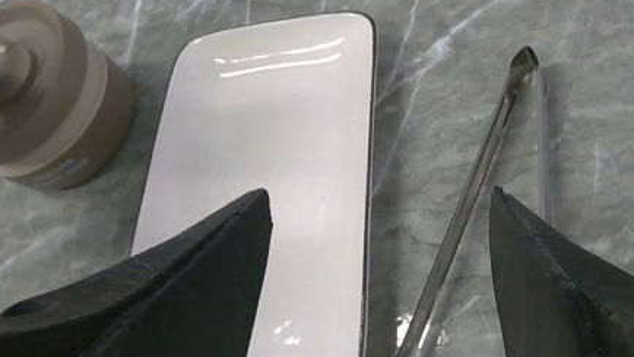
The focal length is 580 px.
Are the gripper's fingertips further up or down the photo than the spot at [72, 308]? Up
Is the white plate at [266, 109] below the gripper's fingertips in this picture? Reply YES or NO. NO
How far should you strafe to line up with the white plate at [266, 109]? Left: 86 millimetres
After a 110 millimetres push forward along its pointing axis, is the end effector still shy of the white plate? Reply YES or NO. YES
